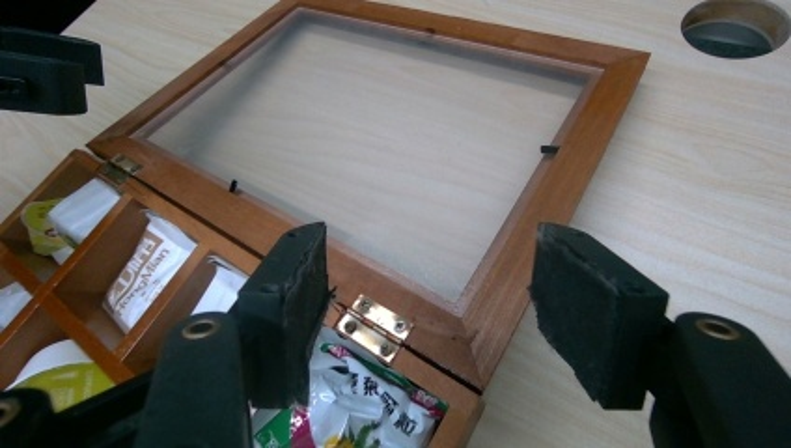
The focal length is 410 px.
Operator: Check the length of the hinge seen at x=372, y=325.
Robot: My estimate is 2.4 centimeters.
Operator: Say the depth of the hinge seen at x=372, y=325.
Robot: Approximately 14.5 centimeters.
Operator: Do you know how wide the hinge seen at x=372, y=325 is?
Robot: Looks like 1.6 centimeters.
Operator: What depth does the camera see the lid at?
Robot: 24.8 centimeters.
